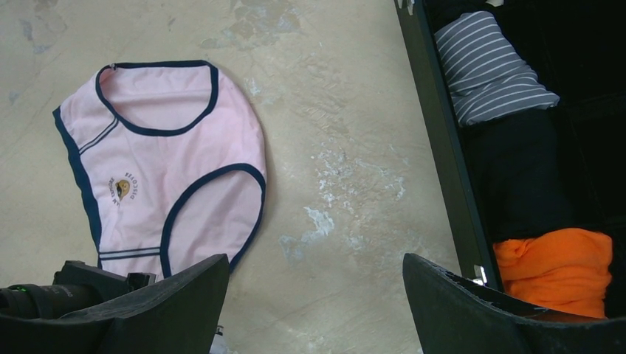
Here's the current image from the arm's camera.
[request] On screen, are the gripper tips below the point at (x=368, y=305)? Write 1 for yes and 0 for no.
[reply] 0
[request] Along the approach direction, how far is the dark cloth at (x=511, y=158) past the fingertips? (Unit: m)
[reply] 0.092 metres
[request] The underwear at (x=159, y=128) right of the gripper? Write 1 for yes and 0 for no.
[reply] 0
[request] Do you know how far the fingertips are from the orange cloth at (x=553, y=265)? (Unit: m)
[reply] 0.167 metres
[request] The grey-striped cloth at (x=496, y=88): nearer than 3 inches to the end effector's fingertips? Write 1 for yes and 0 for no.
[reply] 0
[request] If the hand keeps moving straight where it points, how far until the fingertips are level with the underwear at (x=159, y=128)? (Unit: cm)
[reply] 21.9 centimetres
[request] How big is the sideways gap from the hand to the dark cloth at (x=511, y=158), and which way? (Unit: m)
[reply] right by 0.141 metres
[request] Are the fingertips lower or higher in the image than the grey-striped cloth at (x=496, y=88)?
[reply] lower
